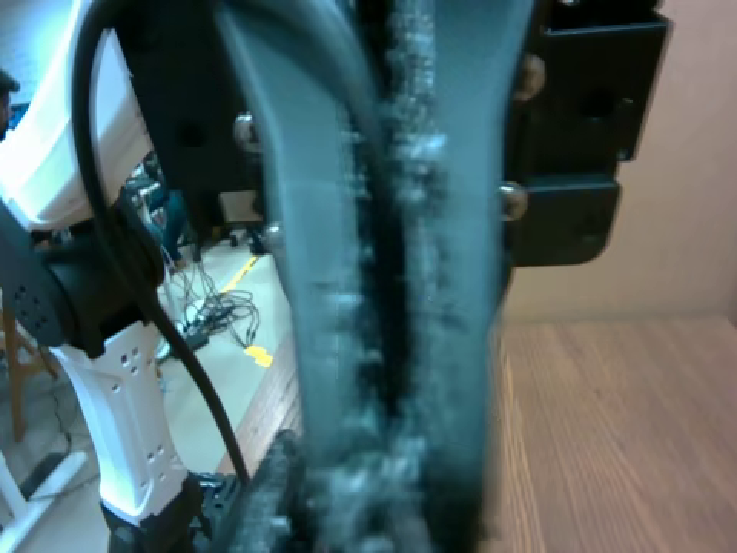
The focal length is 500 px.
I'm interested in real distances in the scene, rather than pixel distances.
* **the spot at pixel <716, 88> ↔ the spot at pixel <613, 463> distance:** 22.2 inches
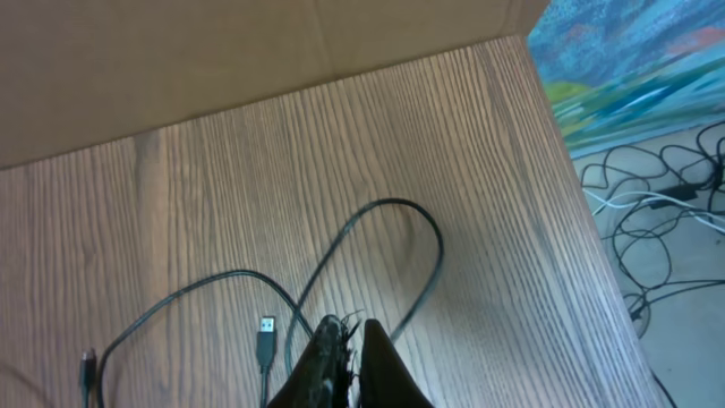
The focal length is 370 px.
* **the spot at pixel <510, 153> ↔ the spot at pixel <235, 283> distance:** 11.6 inches
